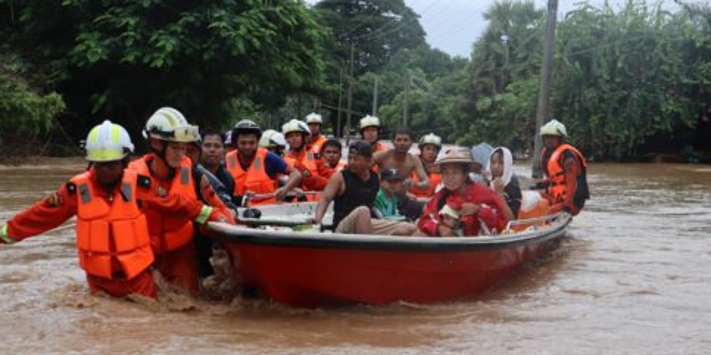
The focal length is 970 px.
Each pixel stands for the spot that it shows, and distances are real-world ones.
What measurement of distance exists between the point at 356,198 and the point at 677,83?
87.6 ft

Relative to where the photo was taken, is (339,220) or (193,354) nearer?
(193,354)

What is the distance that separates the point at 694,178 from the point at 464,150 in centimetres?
1826

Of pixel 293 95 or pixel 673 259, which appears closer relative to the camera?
pixel 673 259

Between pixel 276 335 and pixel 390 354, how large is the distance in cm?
81

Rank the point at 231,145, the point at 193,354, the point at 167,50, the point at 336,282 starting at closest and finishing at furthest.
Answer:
1. the point at 193,354
2. the point at 336,282
3. the point at 231,145
4. the point at 167,50

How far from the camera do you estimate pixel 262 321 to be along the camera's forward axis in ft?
20.8

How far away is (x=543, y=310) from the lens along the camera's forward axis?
7364 millimetres

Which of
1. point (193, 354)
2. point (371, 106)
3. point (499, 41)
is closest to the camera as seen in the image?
point (193, 354)

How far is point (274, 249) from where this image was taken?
20.2 feet

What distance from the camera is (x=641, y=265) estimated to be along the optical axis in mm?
9641

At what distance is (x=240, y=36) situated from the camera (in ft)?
83.2

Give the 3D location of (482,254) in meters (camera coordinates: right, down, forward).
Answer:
(0.94, 0.57, 7.21)

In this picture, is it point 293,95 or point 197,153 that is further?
point 293,95

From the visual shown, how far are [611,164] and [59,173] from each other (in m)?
17.8

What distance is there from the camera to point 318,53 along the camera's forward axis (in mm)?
32213

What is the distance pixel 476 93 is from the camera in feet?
142

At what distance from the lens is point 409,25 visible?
66575 millimetres

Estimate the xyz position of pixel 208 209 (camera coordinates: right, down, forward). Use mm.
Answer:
(-971, 214, 6378)

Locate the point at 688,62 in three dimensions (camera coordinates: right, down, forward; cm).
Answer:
(1084, -374, 3205)

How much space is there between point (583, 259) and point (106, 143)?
584 cm

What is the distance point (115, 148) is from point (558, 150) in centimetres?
610

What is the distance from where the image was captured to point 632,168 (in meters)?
29.2
